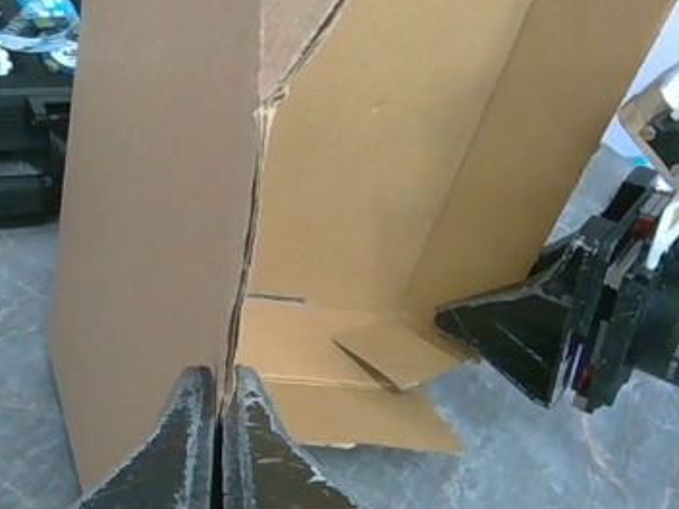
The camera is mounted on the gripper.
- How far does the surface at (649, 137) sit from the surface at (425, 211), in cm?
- 12.0 cm
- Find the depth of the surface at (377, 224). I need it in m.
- 0.430 m
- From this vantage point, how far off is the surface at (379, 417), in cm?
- 41.7 cm
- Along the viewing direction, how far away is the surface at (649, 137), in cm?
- 34.6 cm
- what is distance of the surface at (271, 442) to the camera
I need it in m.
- 0.104 m
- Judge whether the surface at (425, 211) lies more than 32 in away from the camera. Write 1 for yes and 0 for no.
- 0
